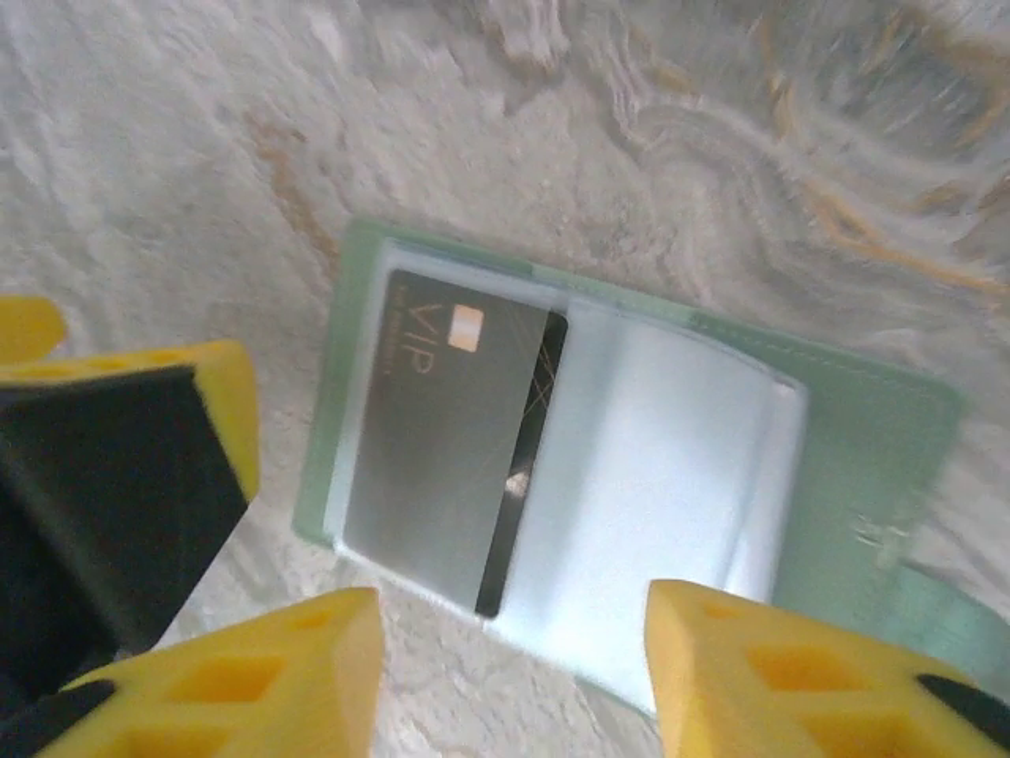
> For the pale green card holder near (x=881, y=422) and the thin credit card near (x=464, y=367), which is farther from the camera? Answer in a sentence.
From the camera's viewpoint, the farther of the pale green card holder near (x=881, y=422) and the thin credit card near (x=464, y=367) is the thin credit card.
> How far does the thin credit card near (x=464, y=367) extend at its longest? Answer in a sentence.
The longest side of the thin credit card near (x=464, y=367) is approximately 0.09 meters.
